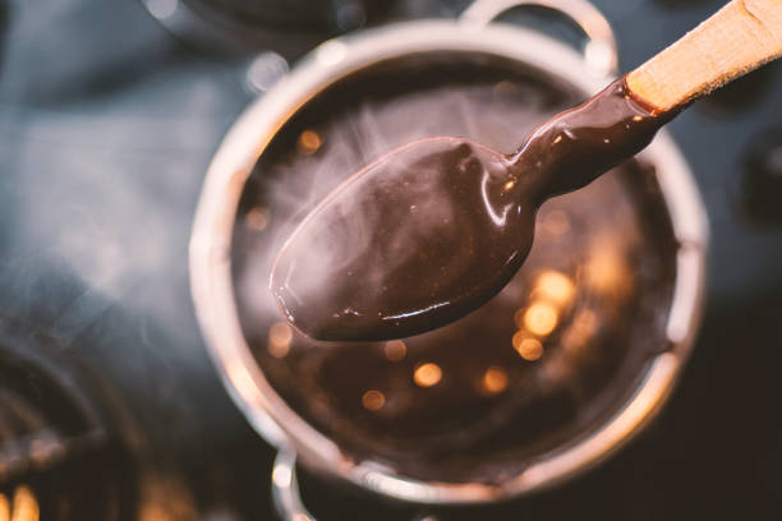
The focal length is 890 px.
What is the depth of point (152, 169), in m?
0.352
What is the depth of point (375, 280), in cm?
25.4
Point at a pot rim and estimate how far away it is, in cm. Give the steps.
Location: (258, 139)
Endpoints: (201, 201), (695, 327)
Span in pixels = √((695 - 201)² + (327 - 201)²) = 510 px
Physical span ≈ 18.5 cm
Distance from the camera = focal length · physical span / span in pixels = 890 · 18.5 / 510 = 32.3 cm
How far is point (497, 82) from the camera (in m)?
0.334
